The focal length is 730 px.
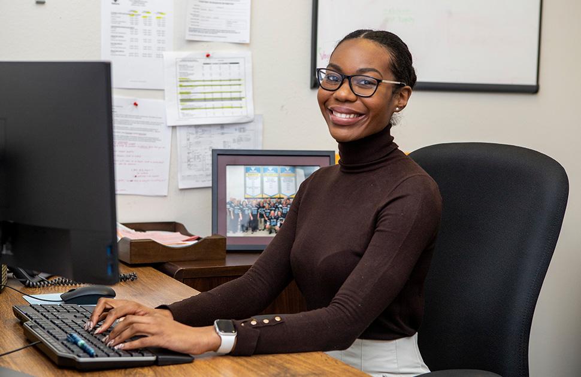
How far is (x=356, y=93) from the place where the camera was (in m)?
1.45

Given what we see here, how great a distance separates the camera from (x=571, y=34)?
269cm

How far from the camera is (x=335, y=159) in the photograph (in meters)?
2.27

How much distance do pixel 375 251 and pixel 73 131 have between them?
1.82ft

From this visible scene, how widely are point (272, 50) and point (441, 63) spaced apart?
24.3 inches

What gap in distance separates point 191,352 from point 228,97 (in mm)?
1321

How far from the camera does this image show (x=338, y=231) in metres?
1.41

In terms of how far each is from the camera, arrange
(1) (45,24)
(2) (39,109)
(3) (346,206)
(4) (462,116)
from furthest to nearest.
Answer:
1. (4) (462,116)
2. (1) (45,24)
3. (3) (346,206)
4. (2) (39,109)

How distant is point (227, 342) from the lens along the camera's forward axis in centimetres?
108

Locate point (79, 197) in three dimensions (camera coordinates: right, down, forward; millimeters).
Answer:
(-287, 13, 987)

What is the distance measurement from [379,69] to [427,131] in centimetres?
116

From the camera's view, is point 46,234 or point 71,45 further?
point 71,45

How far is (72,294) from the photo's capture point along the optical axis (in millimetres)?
1384

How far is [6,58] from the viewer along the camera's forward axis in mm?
2051

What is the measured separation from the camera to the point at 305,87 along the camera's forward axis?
2.39 metres

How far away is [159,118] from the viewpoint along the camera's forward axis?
2.20m

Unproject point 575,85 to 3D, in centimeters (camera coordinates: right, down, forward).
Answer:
(107, -39, 272)

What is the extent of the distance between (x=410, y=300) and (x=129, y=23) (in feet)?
4.10

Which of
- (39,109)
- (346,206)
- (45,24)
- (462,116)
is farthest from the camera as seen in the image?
(462,116)

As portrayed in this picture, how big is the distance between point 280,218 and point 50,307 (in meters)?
0.98

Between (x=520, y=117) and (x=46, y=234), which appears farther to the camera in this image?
(x=520, y=117)

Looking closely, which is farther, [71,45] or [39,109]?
[71,45]

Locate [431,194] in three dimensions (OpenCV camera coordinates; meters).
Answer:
(0.26, 0.01, 1.34)
